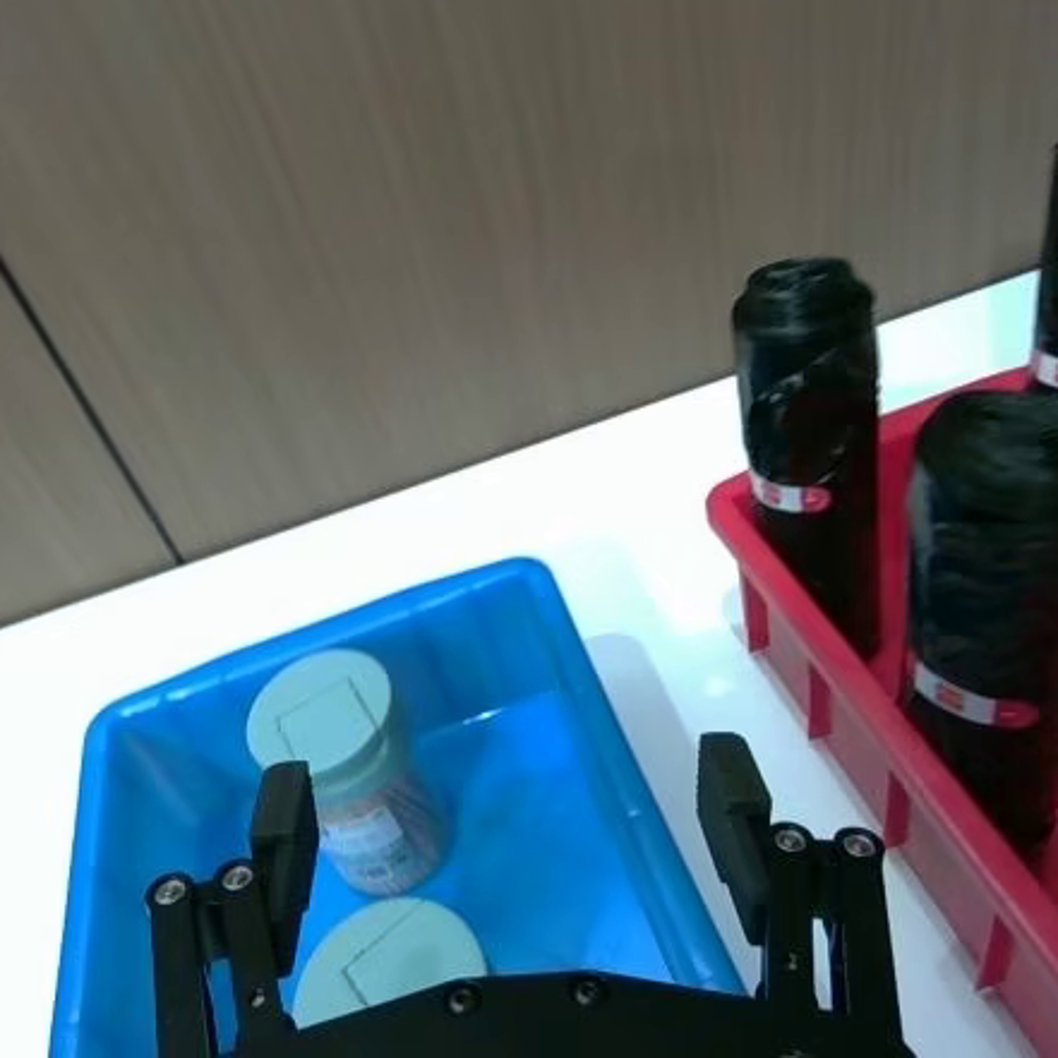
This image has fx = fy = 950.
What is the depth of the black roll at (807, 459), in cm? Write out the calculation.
True size ≈ 3.9 cm
Edge pixels: (748, 464), (875, 454)
Size in pixels = sqrt((875 - 748)^2 + (464 - 454)^2) = 127 px
Depth = focal length * true size / size in pixels = 950 * 3.9 / 127 = 29.2 cm
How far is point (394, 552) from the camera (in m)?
0.488
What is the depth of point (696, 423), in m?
0.510
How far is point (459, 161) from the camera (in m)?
0.436
